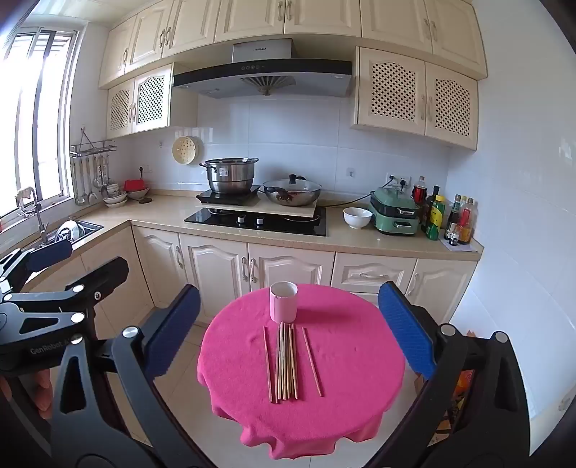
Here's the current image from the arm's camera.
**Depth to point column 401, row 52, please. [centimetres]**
77.4 cm

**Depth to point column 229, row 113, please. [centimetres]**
137.1 cm

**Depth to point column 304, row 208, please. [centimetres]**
113.1 cm

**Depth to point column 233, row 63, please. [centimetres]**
80.9 cm

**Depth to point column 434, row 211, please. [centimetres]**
98.3 cm

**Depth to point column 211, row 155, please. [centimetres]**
149.4 cm

